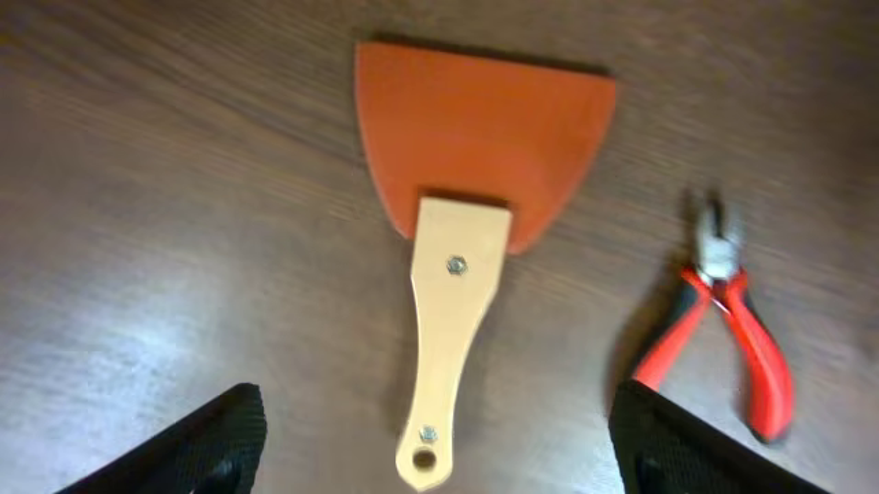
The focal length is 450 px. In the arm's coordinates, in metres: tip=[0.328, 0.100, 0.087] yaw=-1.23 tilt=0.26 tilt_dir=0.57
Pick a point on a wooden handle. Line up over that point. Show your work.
Wooden handle: at (462, 232)
Spot straight below the gripper: (451, 292)
Error right in the image ~ 0.004 m
Error up in the image ~ 0.024 m
Image right, in the arm's axes = (cos(yaw), sin(yaw)) = (cos(-1.23), sin(-1.23)) = (0.334, -0.942)
Image up, in the arm's axes = (-sin(yaw), cos(yaw)) = (0.942, 0.334)
Move = error right * image right + error up * image up = 0.004 * (0.334, -0.942) + 0.024 * (0.942, 0.334) = (0.024, 0.004) m
Target = tip + move = (0.328, 0.100) + (0.024, 0.004) = (0.352, 0.104) m
Distance to move = sqrt(0.024**2 + 0.004**2) = 0.024 m
Lined up already (within 0.02 m)? 0.024 >= 0.02, so no
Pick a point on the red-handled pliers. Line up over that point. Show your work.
Red-handled pliers: at (716, 279)
Spot straight below the gripper: (451, 292)
Error right in the image ~ 0.105 m
Error up in the image ~ 0.005 m
Image right, in the arm's axes = (cos(yaw), sin(yaw)) = (cos(-1.23), sin(-1.23)) = (0.334, -0.942)
Image up, in the arm's axes = (-sin(yaw), cos(yaw)) = (0.942, 0.334)
Move = error right * image right + error up * image up = 0.105 * (0.334, -0.942) + 0.005 * (0.942, 0.334) = (0.040, -0.097) m
Target = tip + move = (0.328, 0.100) + (0.040, -0.097) = (0.368, 0.003) m
Distance to move = sqrt(0.040**2 + (-0.097)**2) = 0.105 m
Lined up already (within 0.02 m)? 0.105 >= 0.02, so no
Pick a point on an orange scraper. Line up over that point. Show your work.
Orange scraper: at (484, 128)
Spot straight below the gripper: (451, 292)
Error right in the image ~ 0.012 m
Error up in the image ~ 0.063 m
Image right, in the arm's axes = (cos(yaw), sin(yaw)) = (cos(-1.23), sin(-1.23)) = (0.334, -0.942)
Image up, in the arm's axes = (-sin(yaw), cos(yaw)) = (0.942, 0.334)
Move = error right * image right + error up * image up = 0.012 * (0.334, -0.942) + 0.063 * (0.942, 0.334) = (0.063, 0.010) m
Target = tip + move = (0.328, 0.100) + (0.063, 0.010) = (0.391, 0.110) m
Distance to move = sqrt(0.063**2 + 0.010**2) = 0.064 m
Lined up already (within 0.02 m)? 0.064 >= 0.02, so no
